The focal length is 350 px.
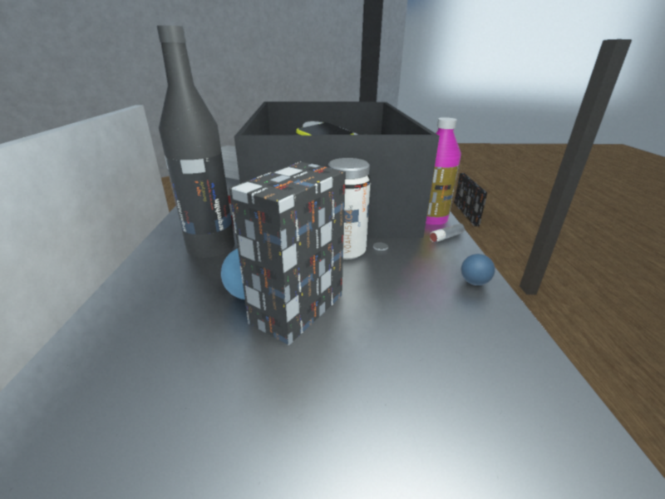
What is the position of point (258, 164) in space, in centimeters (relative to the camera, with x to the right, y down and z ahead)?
(-11.1, -12.7, 51.7)

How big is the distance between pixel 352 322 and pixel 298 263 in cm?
11.3

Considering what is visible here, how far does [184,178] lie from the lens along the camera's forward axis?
470 millimetres

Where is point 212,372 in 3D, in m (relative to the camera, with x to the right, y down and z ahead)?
(-0.119, 0.121, 0.343)

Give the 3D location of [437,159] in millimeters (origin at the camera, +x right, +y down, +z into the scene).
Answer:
(178, -152, 586)

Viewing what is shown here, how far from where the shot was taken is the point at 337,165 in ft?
1.56

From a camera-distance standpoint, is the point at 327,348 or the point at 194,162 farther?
the point at 194,162

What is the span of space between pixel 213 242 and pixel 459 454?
0.41 metres

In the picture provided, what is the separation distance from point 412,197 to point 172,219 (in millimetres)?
439

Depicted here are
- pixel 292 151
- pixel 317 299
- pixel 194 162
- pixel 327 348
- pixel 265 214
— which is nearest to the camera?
pixel 265 214

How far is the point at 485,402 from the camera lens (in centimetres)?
31.7

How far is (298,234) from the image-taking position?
0.33 metres

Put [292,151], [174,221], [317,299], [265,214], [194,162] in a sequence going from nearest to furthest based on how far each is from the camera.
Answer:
[265,214]
[317,299]
[194,162]
[292,151]
[174,221]

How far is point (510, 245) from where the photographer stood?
243.9 centimetres

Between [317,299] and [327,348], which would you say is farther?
[317,299]

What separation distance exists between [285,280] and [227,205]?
0.24 meters

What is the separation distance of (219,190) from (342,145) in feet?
0.62

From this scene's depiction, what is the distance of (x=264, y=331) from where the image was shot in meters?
0.39

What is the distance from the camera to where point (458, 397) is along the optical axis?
32.1cm

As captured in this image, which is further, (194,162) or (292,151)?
(292,151)

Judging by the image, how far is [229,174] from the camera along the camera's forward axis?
86.0cm

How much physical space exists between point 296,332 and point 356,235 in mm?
185

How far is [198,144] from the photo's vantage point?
45.4cm
